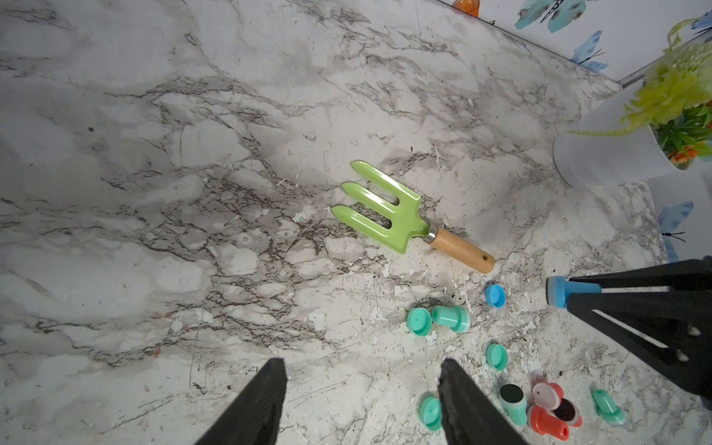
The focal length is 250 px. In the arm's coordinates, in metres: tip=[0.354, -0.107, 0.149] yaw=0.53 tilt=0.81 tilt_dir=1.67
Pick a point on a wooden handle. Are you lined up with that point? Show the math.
Wooden handle: pixel (448, 243)
Spot straight below the gripper: (296, 327)
Offset right in the picture ≈ 0.153 m
Offset up in the picture ≈ 0.076 m
Picture right, in the arm's axes = (cos(yaw), sin(yaw)) = (cos(0.53), sin(0.53)) = (0.863, 0.506)
Picture up, in the arm's axes = (-sin(yaw), cos(yaw)) = (-0.506, 0.863)
Move = offset right × picture right + offset up × picture up = 0.153 × (0.863, 0.506) + 0.076 × (-0.506, 0.863) = (0.094, 0.143) m
Goal = tip + move = (0.354, -0.107) + (0.094, 0.143) = (0.448, 0.036) m
Distance to move = √(0.094² + 0.143²) = 0.171 m
Lined up (within 0.02 m)? 0.171 ≥ 0.02, so no
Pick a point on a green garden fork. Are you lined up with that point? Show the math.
Green garden fork: pixel (409, 226)
Spot straight below the gripper: (296, 327)
Offset right in the picture ≈ 0.114 m
Offset up in the picture ≈ 0.094 m
Picture right, in the arm's axes = (cos(yaw), sin(yaw)) = (cos(0.53), sin(0.53)) = (0.863, 0.506)
Picture up, in the arm's axes = (-sin(yaw), cos(yaw)) = (-0.506, 0.863)
Move = offset right × picture right + offset up × picture up = 0.114 × (0.863, 0.506) + 0.094 × (-0.506, 0.863) = (0.051, 0.139) m
Goal = tip + move = (0.354, -0.107) + (0.051, 0.139) = (0.405, 0.032) m
Distance to move = √(0.051² + 0.139²) = 0.148 m
Lined up (within 0.02 m)? 0.148 ≥ 0.02, so no
